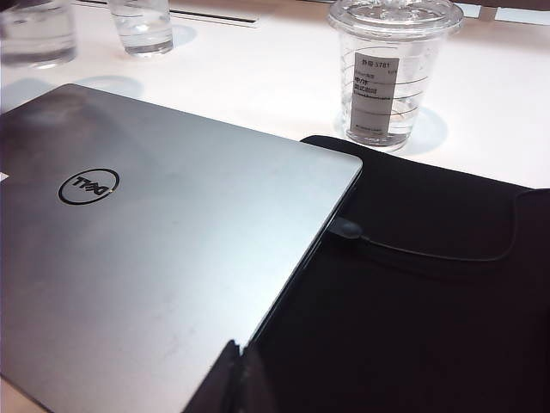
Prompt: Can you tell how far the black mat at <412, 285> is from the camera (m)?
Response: 0.224 meters.

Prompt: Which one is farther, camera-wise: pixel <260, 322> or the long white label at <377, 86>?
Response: The long white label at <377, 86>.

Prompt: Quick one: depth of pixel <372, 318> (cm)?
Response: 20.8 centimeters.

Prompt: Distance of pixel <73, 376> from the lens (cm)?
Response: 17.3 centimeters.

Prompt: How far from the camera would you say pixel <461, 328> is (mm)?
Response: 203 millimeters.

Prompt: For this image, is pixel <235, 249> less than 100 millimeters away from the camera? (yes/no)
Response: No.

